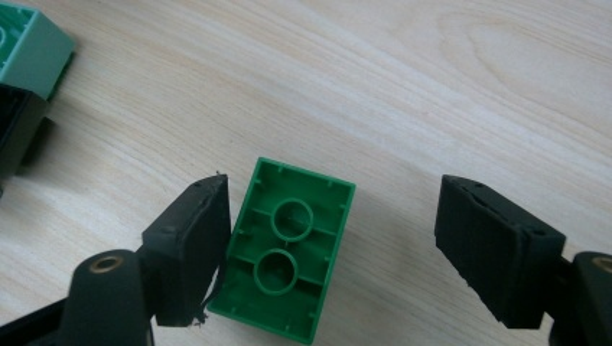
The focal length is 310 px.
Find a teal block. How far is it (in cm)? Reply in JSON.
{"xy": [36, 46], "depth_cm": 12.0}
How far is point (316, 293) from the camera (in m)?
0.08
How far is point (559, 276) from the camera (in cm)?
6.1
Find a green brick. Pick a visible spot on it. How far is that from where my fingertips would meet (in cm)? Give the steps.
Where the fingertips would meet: at (330, 191), depth ≈ 11.2 cm
Green brick: at (296, 205), depth ≈ 8.3 cm
Forward = object depth − fingertip depth = 8.3 − 11.2 = -2.9 cm
Right of the fingertips ≈ -1.1 cm
Down from the fingertips ≈ 0.2 cm
Distance = √(forward² + right² + down²) = √((-2.9)² + (-1.1)² + 0.2²) = 3.1 cm
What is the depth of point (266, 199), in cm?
8.8
